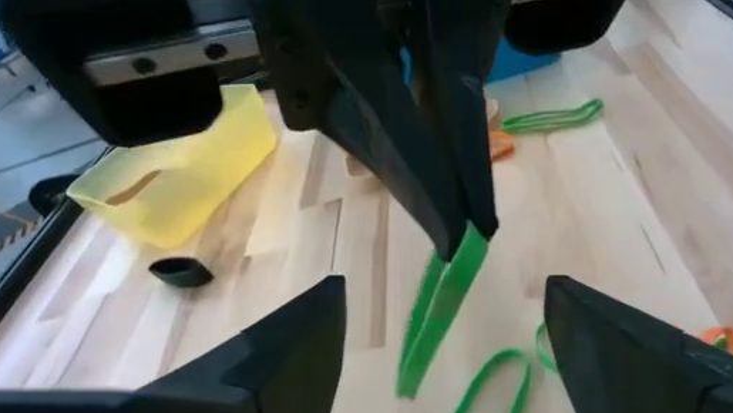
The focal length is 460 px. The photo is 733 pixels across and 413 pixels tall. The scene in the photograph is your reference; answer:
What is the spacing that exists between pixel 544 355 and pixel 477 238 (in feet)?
0.536

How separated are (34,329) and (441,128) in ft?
1.570

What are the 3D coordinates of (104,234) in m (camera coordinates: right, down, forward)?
(-0.287, 0.031, 0.530)

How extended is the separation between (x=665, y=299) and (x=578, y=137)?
0.157m

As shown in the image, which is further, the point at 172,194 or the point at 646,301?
the point at 172,194

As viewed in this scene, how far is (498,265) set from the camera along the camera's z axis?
29.0 cm

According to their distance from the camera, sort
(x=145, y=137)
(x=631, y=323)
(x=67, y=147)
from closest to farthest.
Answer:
1. (x=631, y=323)
2. (x=145, y=137)
3. (x=67, y=147)

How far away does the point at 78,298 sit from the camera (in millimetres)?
455

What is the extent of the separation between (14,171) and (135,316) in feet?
13.580

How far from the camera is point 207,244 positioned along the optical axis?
0.438 m

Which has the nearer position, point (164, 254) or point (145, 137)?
point (145, 137)

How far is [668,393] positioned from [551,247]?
0.236 meters

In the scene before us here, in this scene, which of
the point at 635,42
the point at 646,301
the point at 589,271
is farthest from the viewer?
the point at 635,42

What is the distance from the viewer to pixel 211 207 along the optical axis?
0.474 meters

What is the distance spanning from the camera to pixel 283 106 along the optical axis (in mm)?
146

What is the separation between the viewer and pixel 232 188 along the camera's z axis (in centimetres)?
48.9

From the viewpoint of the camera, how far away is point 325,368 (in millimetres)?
88

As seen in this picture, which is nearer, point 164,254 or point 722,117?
point 722,117

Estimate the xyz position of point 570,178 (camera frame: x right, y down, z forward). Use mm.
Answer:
(147, -20, 320)

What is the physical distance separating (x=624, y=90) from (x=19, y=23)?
15.50 inches

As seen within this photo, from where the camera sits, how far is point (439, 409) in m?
0.239

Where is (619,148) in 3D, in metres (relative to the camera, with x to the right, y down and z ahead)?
(0.185, -0.042, 0.321)

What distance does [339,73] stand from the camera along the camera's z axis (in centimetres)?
11.8
